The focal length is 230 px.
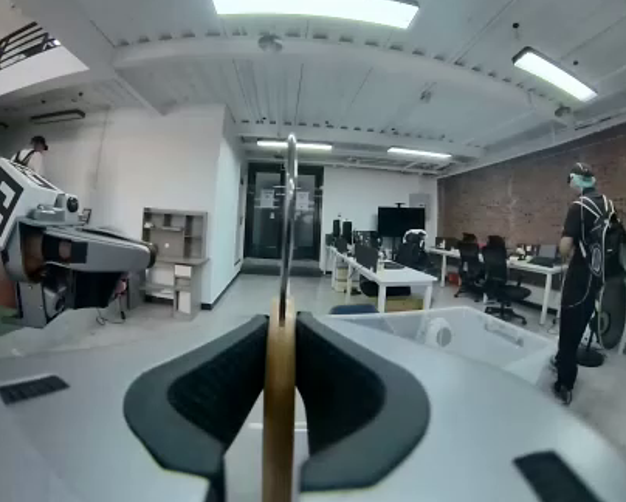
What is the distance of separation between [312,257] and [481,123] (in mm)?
4269

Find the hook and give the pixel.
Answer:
[290,203]

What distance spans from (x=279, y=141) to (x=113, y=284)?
11.228ft

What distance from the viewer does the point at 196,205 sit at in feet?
8.986

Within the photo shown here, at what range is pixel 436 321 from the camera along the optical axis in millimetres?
890

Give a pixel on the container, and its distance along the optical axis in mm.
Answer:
(474,330), 833 mm

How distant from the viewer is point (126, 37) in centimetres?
115.7

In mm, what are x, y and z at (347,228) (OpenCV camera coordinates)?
(555, -347, 3687)

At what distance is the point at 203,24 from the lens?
122.2cm

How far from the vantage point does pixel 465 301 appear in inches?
150.21

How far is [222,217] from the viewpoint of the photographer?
3.208 metres

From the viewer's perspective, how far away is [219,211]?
3030 mm

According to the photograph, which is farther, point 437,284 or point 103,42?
point 437,284

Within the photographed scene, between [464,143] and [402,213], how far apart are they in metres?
2.070

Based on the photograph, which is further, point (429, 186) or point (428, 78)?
point (429, 186)

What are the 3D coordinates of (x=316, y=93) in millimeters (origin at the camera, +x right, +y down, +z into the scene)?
(83, -1950, 2493)

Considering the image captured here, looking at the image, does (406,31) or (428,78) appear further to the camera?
(428,78)

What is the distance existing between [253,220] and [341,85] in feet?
11.982

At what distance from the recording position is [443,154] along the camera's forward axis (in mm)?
3606
